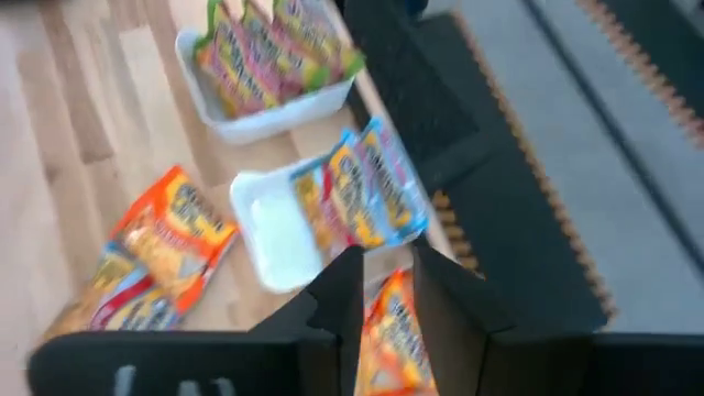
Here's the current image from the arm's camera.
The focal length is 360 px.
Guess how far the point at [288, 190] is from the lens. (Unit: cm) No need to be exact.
47cm or so.
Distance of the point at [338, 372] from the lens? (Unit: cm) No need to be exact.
It's roughly 7cm from the lens.
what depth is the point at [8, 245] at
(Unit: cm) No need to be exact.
Depth: 42cm.
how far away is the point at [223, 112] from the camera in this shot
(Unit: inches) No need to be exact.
It's about 18in away.
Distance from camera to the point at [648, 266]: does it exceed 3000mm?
no
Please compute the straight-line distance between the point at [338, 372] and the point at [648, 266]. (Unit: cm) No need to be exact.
Roughly 187cm.
